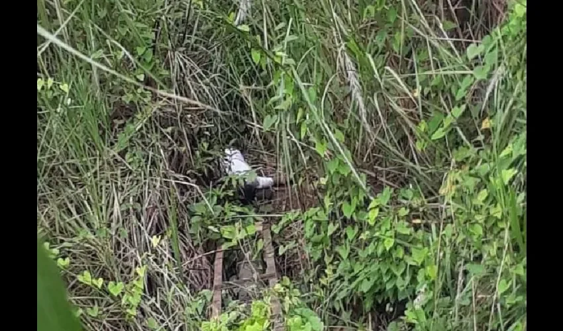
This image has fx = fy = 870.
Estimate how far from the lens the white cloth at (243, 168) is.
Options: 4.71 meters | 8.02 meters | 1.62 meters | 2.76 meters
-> 4.71 meters
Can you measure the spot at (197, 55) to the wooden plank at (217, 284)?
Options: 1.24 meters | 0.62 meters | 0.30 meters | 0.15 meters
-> 1.24 meters
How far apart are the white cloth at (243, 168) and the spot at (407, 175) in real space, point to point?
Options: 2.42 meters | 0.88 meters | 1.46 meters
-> 0.88 meters
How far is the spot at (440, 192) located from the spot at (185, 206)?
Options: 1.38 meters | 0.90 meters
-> 1.38 meters
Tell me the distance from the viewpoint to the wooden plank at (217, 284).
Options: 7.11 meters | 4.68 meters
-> 4.68 meters
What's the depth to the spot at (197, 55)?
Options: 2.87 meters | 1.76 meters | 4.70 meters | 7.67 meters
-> 4.70 meters
